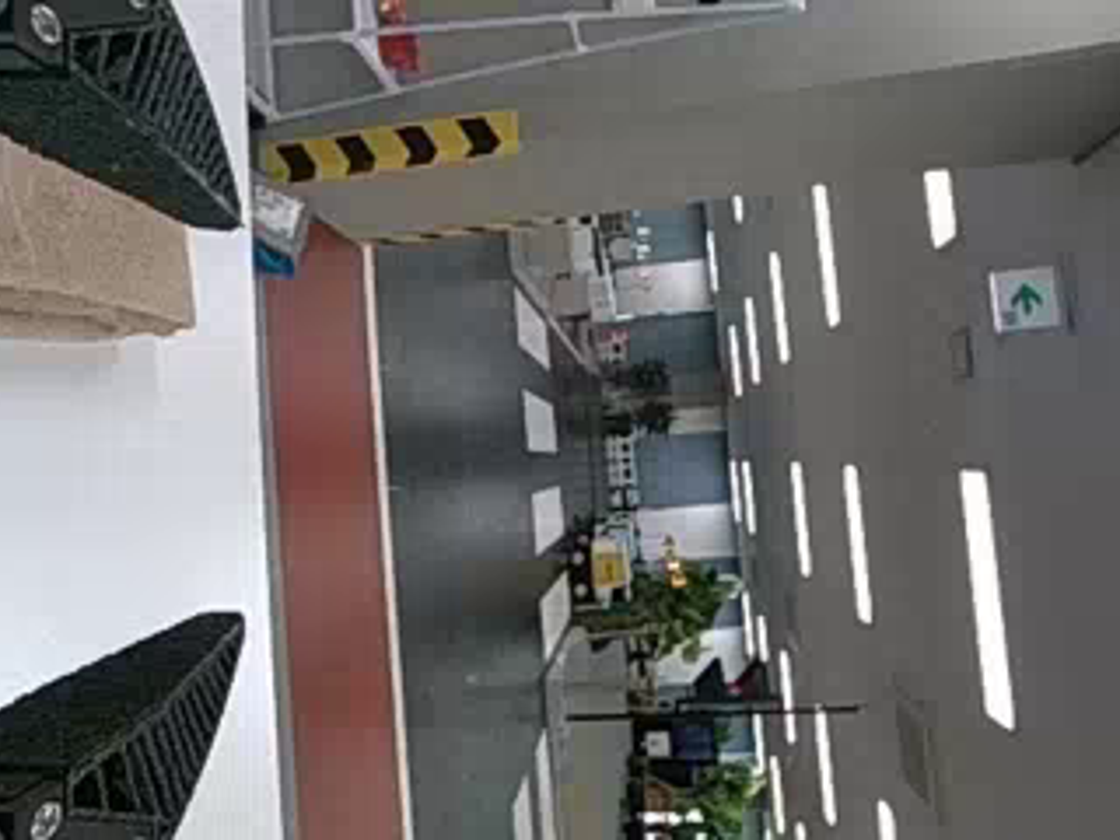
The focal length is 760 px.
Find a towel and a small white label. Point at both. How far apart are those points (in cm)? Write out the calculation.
Towel: at (50, 260), depth: about 34.2 cm
Small white label: at (1023, 288), depth: about 283.3 cm
Gap in the image plane: about 206.9 cm
Depth gap = 283.3 - 34.2 = 249.1 cm
Straight-line distance = sqrt(gap in the image plane^2 + depth gap^2) = sqrt(206.9^2 + 249.1^2) = 323.8 cm
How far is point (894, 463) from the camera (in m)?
5.14
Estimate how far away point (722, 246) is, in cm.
1161.6
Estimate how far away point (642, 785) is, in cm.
1164.4
